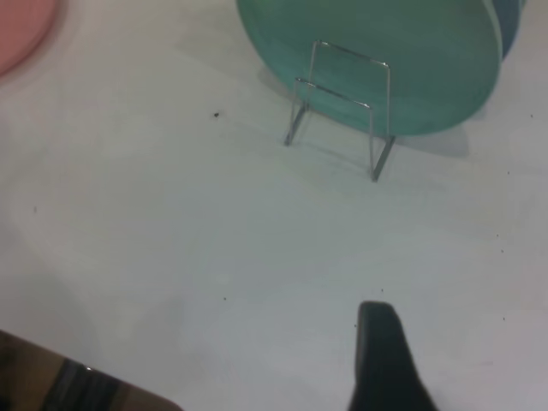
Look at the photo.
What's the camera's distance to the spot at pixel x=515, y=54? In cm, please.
47.8 cm.

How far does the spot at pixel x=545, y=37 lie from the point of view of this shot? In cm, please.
About 48.1 cm.

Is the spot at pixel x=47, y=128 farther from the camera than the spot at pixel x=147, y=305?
yes

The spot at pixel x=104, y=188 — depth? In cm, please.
It's roughly 47.1 cm from the lens.

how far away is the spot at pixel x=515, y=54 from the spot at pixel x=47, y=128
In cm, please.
Approximately 44.0 cm.

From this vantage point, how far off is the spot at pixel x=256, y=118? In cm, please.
Approximately 48.1 cm.

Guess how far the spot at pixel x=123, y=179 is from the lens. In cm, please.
Close to 47.2 cm.

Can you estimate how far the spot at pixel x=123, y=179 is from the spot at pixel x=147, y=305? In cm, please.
Just about 11.9 cm.

